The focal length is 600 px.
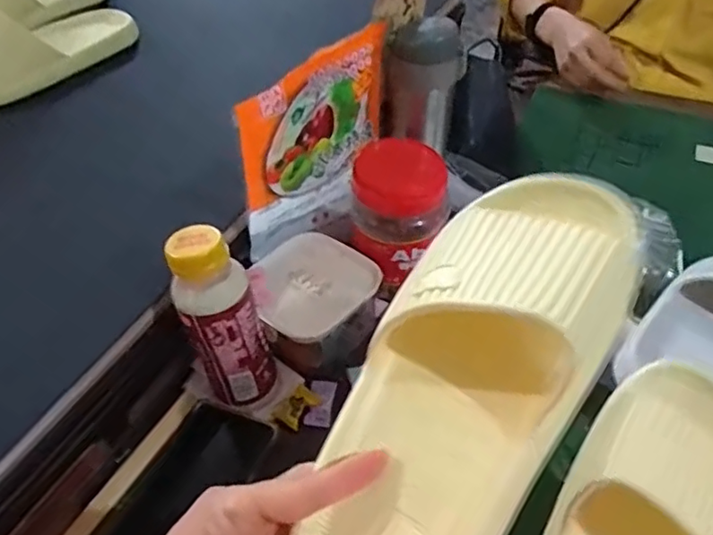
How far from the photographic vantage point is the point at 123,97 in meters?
0.757

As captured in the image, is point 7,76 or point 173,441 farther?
point 7,76

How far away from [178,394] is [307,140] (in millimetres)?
250

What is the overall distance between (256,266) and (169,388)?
131mm

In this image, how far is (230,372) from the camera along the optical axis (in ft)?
1.551

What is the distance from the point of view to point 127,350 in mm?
457

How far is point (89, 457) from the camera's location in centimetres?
44.6

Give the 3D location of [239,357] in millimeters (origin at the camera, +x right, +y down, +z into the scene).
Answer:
(-90, 69, 465)

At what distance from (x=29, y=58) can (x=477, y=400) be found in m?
0.652

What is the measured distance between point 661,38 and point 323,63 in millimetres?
706

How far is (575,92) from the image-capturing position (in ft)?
2.946

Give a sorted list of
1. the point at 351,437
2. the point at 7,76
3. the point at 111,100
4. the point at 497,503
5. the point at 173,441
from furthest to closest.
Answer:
the point at 111,100, the point at 7,76, the point at 173,441, the point at 351,437, the point at 497,503

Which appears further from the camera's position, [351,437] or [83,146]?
[83,146]

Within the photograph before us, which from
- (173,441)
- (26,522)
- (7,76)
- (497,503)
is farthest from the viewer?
(7,76)

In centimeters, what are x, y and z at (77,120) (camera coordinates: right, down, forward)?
(-33.7, -17.8, 73.2)

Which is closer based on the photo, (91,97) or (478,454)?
(478,454)

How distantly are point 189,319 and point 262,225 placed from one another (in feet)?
0.437

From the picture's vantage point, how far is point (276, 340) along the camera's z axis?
51.1 centimetres

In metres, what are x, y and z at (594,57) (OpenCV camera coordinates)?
(0.338, -0.298, 0.837)

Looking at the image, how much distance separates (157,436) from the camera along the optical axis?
0.504 metres

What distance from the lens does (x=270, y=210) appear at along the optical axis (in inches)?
20.89

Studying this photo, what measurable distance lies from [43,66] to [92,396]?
17.51 inches

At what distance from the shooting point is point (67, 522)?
0.440 m
